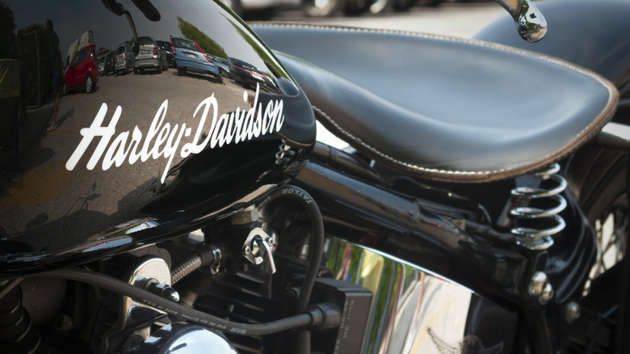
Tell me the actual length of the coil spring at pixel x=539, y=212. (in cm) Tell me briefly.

It's 7.5 centimetres long.

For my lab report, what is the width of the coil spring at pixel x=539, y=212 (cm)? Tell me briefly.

I'd estimate 4.7 centimetres.

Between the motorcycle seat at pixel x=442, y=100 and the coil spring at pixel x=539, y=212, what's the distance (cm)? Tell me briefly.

Around 13.0 centimetres, point to point.

